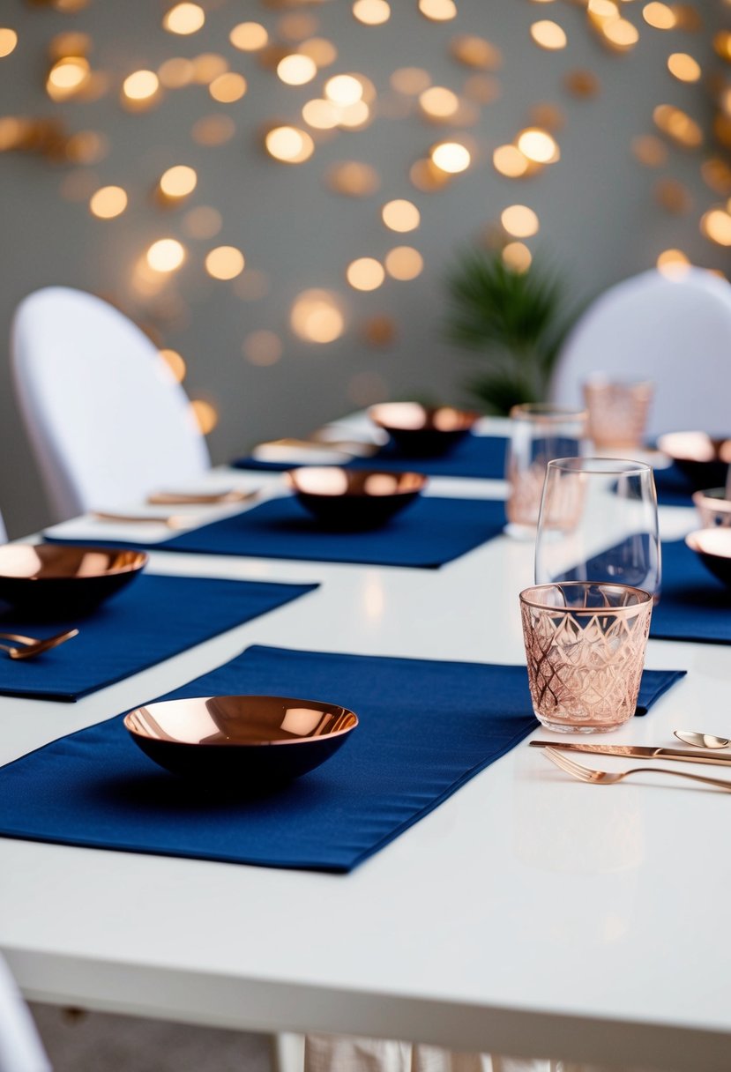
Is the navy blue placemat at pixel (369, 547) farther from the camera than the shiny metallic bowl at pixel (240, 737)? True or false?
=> true
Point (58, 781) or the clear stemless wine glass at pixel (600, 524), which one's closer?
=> point (58, 781)
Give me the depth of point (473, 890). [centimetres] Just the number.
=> 128
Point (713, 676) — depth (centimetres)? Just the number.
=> 161
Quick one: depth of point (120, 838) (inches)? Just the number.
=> 53
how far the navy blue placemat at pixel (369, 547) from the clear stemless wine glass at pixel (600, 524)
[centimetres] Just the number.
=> 38
